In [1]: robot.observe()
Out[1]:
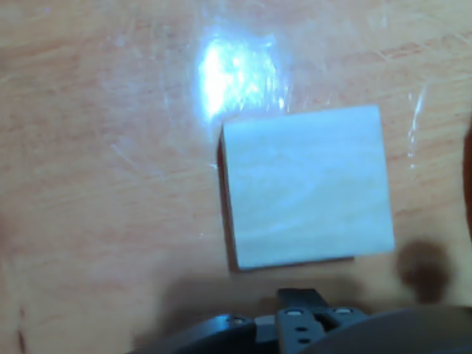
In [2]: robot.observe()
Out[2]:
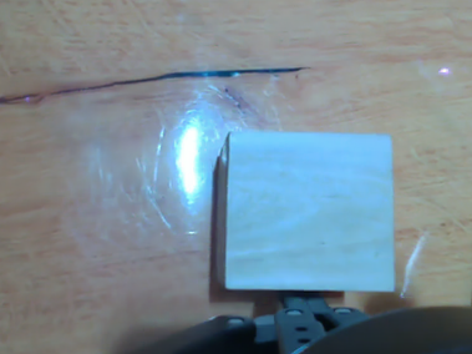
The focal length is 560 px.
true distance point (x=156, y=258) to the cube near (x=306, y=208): 0.091 meters
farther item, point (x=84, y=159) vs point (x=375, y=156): Point (x=84, y=159)
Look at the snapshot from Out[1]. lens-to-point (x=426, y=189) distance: 0.279 meters
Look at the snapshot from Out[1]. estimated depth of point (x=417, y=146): 0.279 meters
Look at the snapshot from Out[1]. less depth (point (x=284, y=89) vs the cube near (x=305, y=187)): The cube near (x=305, y=187)
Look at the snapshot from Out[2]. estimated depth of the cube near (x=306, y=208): 0.191 meters
